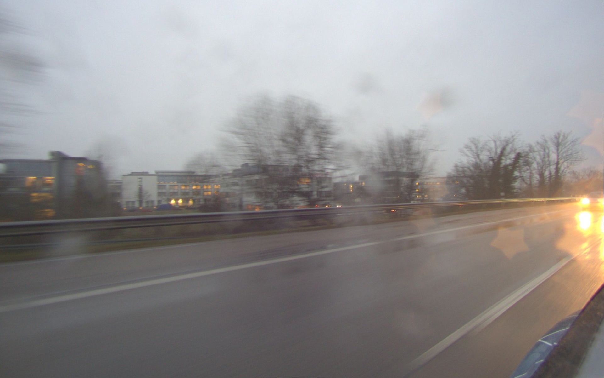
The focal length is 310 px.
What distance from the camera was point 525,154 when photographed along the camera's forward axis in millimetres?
38659

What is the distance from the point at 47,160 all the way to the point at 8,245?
5844 cm

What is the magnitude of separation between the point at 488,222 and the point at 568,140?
49365mm

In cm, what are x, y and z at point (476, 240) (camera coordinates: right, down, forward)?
(509, 152, 889)

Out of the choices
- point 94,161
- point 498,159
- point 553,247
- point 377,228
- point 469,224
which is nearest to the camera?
point 553,247

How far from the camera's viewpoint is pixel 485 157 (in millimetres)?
36048

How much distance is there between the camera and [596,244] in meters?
8.31

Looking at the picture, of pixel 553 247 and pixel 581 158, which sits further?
pixel 581 158

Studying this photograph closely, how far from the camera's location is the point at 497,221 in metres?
14.6

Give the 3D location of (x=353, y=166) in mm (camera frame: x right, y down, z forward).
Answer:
(4645, -1490, 26173)

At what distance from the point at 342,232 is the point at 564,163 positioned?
5380 centimetres

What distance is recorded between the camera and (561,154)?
48.2 m

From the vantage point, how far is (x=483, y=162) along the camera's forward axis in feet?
134

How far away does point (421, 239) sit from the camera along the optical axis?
9.30 m

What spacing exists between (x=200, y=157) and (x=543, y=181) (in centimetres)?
4896

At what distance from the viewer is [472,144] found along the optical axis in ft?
136

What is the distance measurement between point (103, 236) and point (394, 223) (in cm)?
2780

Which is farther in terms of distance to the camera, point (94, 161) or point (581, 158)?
point (581, 158)

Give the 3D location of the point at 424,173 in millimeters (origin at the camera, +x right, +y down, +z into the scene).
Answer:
(10917, -1003, 26849)

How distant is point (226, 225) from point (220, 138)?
5094mm

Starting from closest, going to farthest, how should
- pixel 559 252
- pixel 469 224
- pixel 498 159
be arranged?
pixel 559 252, pixel 469 224, pixel 498 159

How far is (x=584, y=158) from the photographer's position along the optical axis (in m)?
46.9
